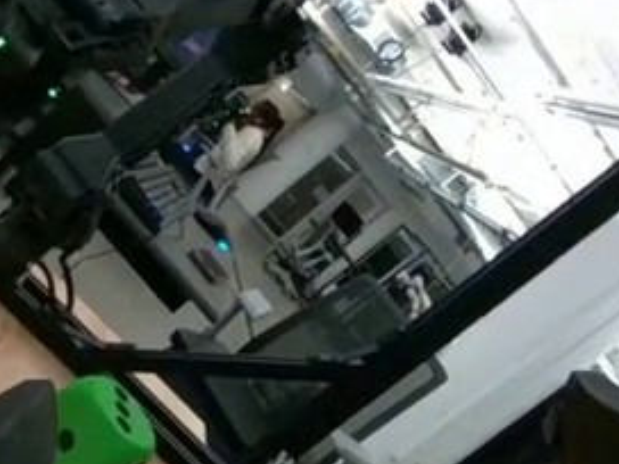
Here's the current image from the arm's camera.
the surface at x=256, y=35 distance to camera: 707 mm.
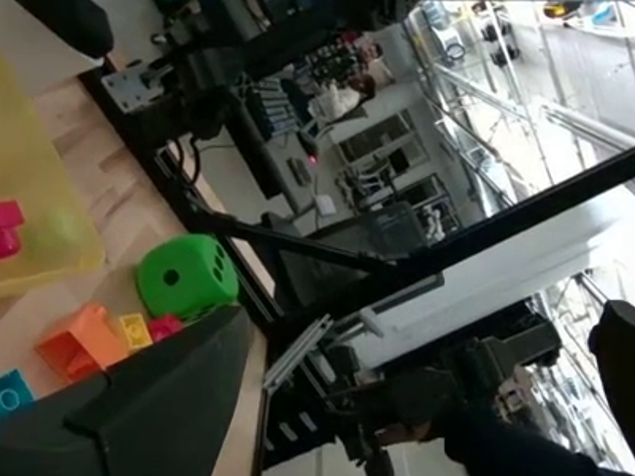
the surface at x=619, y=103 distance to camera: 3679 mm.
